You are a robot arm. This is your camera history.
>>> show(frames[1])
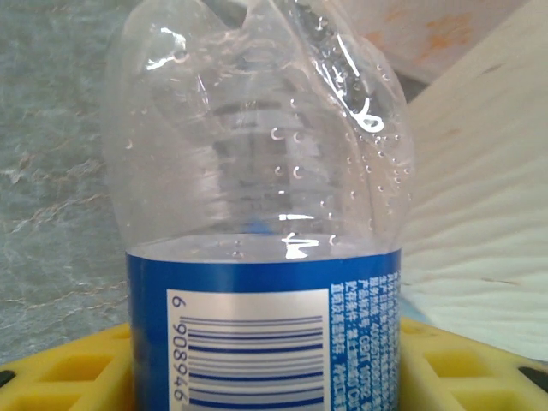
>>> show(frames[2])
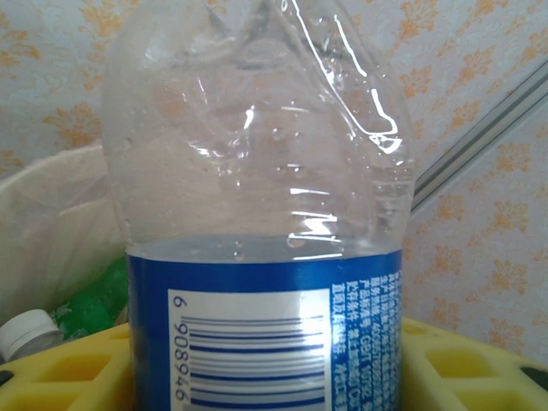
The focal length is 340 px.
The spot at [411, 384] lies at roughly 6.6 centimeters from the camera.
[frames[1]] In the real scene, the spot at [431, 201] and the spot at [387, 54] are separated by 26.6 centimeters, point to point.
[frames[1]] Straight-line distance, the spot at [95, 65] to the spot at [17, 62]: 4.8 centimeters.
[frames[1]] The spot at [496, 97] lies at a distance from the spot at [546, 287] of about 9.5 centimeters.
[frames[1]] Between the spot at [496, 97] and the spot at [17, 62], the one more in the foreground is the spot at [496, 97].
